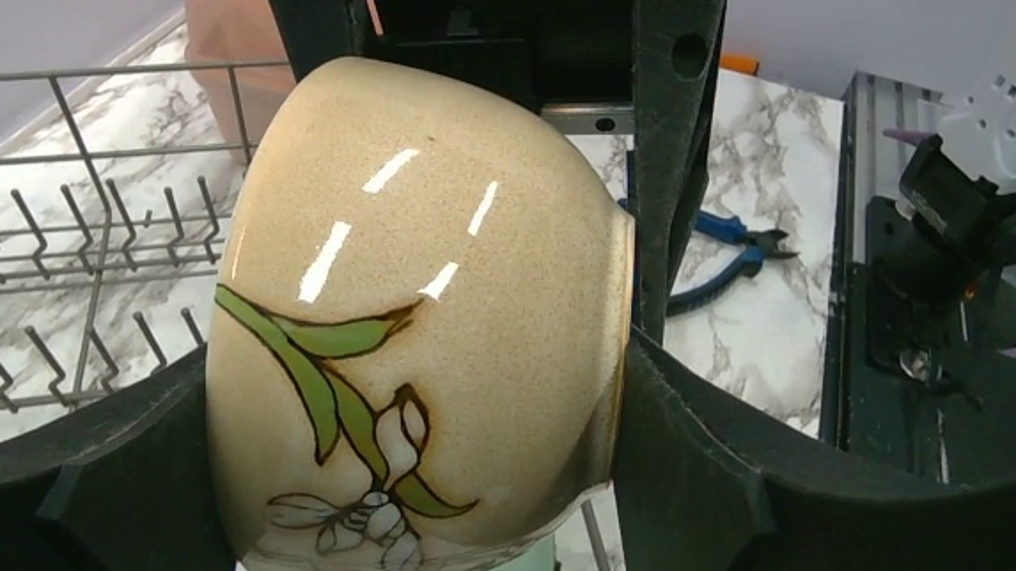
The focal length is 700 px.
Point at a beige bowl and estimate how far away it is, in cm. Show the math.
Position in the image: (419, 332)
Edges: (217, 308), (618, 358)
Size in pixels = sqrt((618 - 217)^2 + (358 - 308)^2) = 404 px
Physical size: about 6.8 cm
Depth = focal length * physical size / size in pixels = 700 * 6.8 / 404 = 11.8 cm
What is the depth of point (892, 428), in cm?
48.5
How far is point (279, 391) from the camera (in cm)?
10.7
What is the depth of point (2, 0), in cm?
58.9
